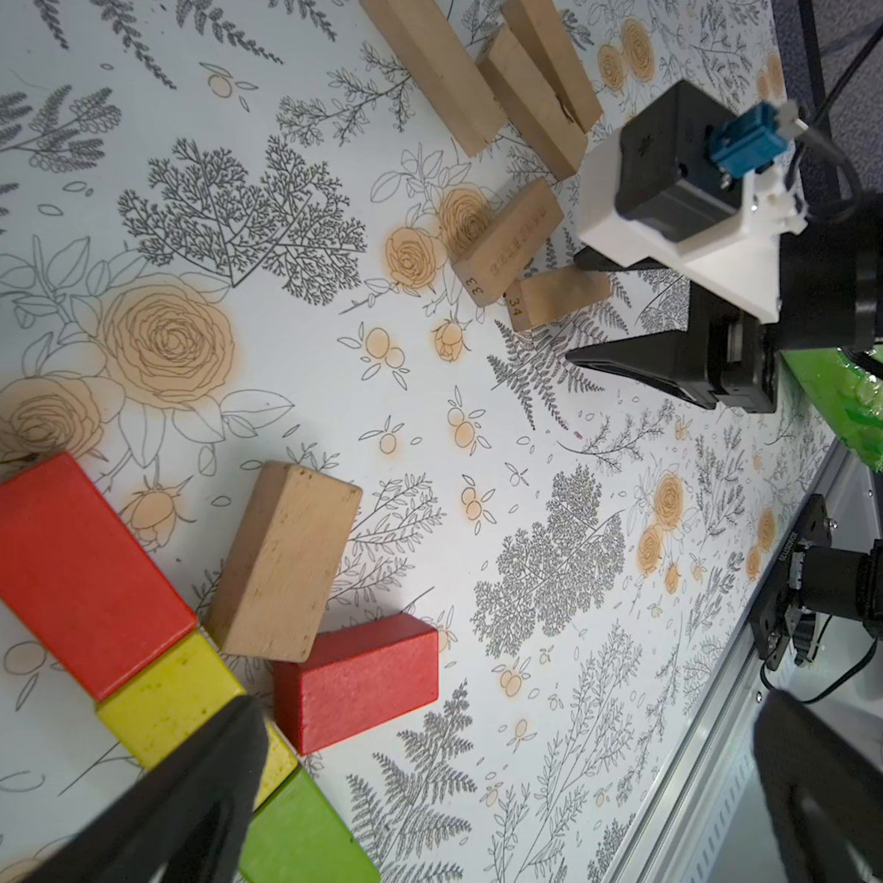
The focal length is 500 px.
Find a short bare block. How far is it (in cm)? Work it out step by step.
Position in the image: (281, 566)
Opposite edges: (230, 550), (333, 582)
Size in the image = √((333 − 230)² + (582 − 550)²) = 108 px
Actual size ≈ 3.7 cm
Distance from the camera = focal length × actual size ÷ size in the image = 500 × 3.7 ÷ 108 = 17.1 cm
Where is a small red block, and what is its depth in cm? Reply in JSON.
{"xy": [356, 682], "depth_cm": 18.8}
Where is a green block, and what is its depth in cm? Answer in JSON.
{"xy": [307, 839], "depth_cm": 17.4}
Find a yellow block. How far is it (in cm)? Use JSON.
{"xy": [165, 704], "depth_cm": 14.8}
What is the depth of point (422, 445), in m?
0.240
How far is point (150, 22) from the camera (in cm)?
17.0
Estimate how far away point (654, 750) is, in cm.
36.4
